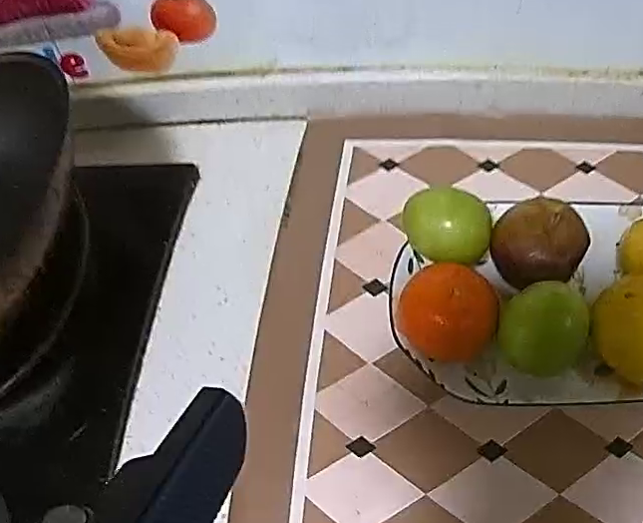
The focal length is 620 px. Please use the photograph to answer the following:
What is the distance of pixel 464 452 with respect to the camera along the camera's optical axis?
367 millimetres

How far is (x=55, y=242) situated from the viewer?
392 mm

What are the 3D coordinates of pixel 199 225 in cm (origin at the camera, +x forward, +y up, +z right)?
(51.1, 2.9, -10.4)

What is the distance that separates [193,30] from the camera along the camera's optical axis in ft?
1.674

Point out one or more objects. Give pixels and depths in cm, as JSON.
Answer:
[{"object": "brown fruit", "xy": [539, 243], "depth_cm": 37.1}, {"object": "oval white plate", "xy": [561, 391], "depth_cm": 36.4}]

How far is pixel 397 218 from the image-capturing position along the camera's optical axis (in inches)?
18.82

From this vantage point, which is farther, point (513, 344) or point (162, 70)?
point (162, 70)

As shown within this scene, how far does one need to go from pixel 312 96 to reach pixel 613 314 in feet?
1.081

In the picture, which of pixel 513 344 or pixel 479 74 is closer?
pixel 513 344

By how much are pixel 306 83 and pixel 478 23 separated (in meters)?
0.160

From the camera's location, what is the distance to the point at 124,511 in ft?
0.275

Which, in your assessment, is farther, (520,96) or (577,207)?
(520,96)

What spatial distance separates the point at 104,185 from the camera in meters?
0.555

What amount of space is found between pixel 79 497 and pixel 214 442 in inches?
13.90

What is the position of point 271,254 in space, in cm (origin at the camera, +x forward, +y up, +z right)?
(48.1, 0.6, -3.9)

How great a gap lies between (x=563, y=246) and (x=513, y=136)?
167 millimetres

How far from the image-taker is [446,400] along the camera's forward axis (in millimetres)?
389

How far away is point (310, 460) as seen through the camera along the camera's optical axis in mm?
385
